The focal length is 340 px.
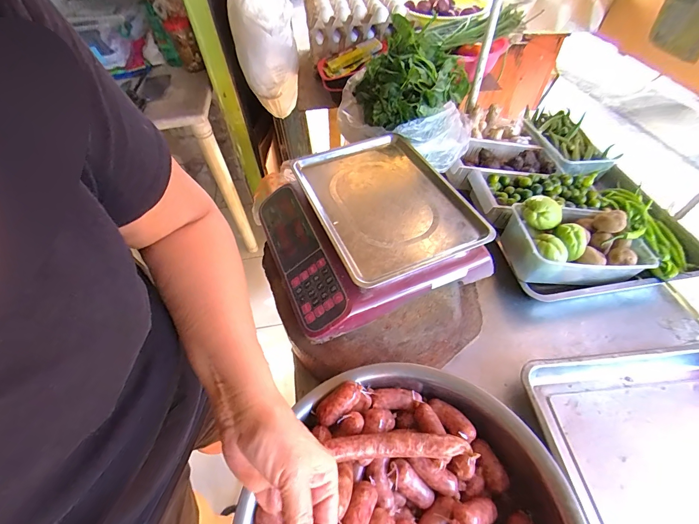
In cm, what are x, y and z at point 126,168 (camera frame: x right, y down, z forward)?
(-15.4, -6.4, 23.5)

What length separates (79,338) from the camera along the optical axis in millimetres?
187

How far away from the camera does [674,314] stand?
64.8cm

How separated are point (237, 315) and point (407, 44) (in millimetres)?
658

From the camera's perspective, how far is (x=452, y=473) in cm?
43.1

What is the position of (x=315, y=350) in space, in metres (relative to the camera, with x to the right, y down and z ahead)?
(-0.053, 0.136, 0.525)

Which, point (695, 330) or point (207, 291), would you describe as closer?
point (207, 291)

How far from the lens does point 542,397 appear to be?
567mm

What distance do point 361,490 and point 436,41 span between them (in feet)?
2.678

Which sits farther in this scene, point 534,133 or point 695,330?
point 534,133

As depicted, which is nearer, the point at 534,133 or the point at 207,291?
the point at 207,291

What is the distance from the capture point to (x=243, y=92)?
4.198 feet

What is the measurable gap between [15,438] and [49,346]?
0.046 m

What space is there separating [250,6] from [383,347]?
89.4 centimetres

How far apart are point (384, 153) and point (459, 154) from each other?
19.5 cm

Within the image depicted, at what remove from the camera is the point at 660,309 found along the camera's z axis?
65.8cm

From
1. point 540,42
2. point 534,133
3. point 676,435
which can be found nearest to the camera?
point 676,435

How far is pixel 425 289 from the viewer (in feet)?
1.747

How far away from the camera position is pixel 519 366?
603 millimetres

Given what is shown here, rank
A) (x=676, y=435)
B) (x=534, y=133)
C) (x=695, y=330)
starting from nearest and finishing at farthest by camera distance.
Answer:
(x=676, y=435)
(x=695, y=330)
(x=534, y=133)

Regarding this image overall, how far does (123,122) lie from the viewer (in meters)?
0.231

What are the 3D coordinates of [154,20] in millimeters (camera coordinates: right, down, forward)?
(-709, -876, 1242)

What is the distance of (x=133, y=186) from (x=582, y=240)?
0.687 meters
